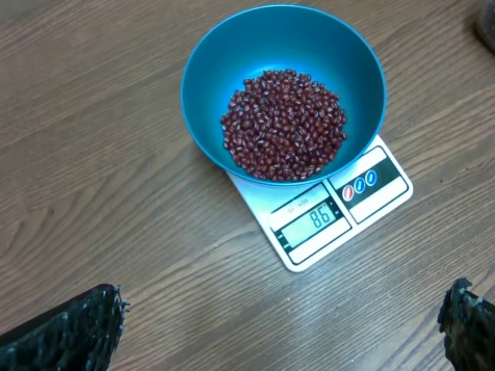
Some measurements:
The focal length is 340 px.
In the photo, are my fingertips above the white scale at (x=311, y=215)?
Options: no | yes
no
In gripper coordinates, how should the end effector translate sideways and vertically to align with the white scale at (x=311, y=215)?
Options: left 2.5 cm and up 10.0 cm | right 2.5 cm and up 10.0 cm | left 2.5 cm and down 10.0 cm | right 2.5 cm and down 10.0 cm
right 2.5 cm and down 10.0 cm
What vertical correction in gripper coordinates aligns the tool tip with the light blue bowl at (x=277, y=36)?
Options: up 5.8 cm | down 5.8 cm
up 5.8 cm
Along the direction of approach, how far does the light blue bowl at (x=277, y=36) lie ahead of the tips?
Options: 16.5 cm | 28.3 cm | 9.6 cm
28.3 cm
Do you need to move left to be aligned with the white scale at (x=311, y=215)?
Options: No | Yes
No
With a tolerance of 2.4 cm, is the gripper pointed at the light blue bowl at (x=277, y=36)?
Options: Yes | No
No
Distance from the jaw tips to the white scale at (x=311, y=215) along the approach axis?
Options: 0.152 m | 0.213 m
0.213 m
